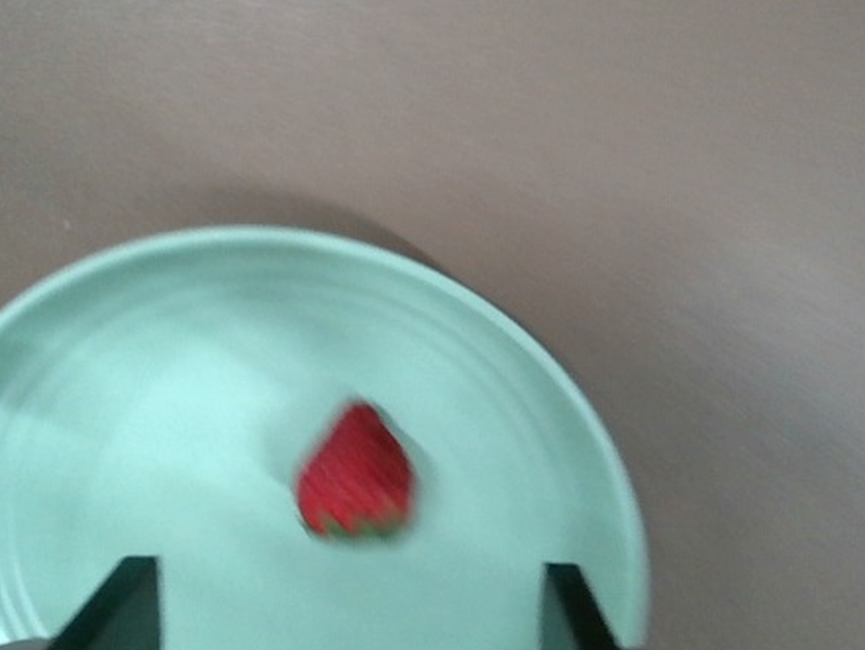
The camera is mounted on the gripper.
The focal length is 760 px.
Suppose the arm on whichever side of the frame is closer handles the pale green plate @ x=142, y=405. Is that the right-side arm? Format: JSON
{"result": "no"}
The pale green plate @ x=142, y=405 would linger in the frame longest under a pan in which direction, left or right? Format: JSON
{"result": "left"}
